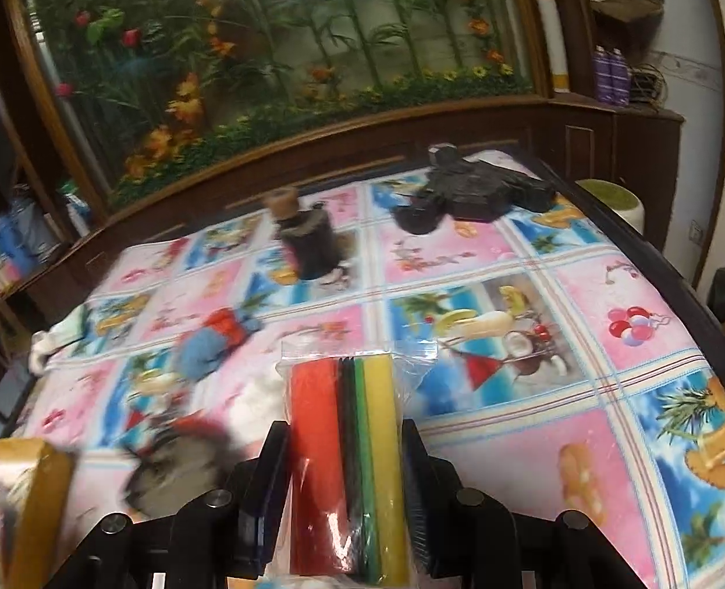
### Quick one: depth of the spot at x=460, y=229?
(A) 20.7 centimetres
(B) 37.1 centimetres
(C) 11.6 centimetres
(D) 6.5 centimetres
B

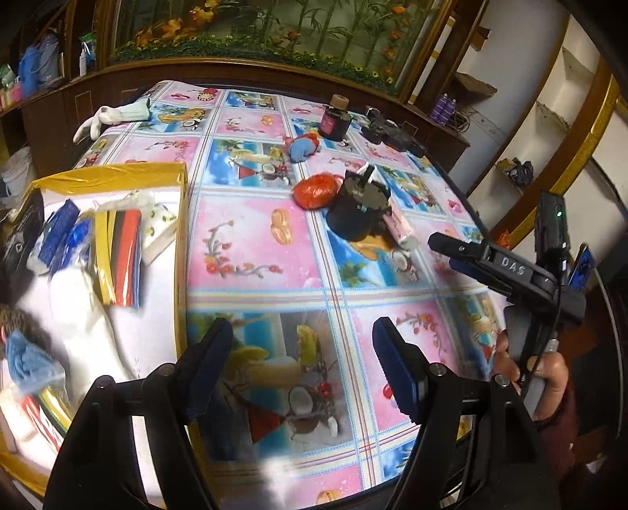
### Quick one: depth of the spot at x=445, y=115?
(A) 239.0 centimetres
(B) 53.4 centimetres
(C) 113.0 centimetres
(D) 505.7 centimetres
C

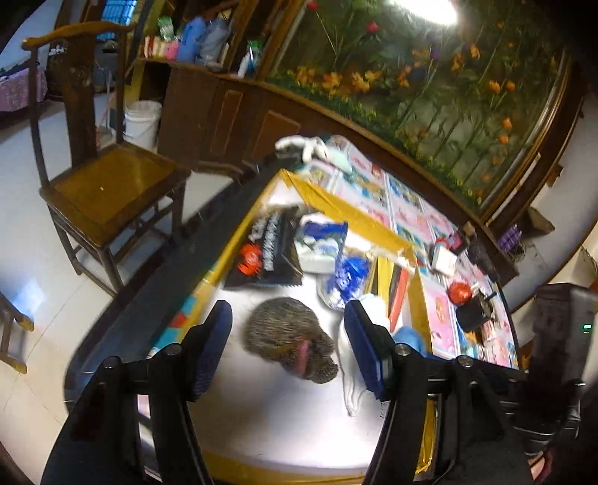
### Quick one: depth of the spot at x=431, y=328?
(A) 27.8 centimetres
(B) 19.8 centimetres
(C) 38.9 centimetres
A

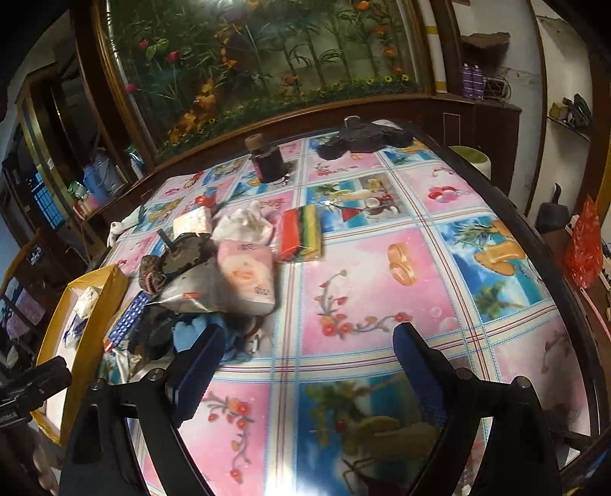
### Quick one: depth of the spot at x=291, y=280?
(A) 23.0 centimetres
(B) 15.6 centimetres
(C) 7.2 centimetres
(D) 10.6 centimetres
A

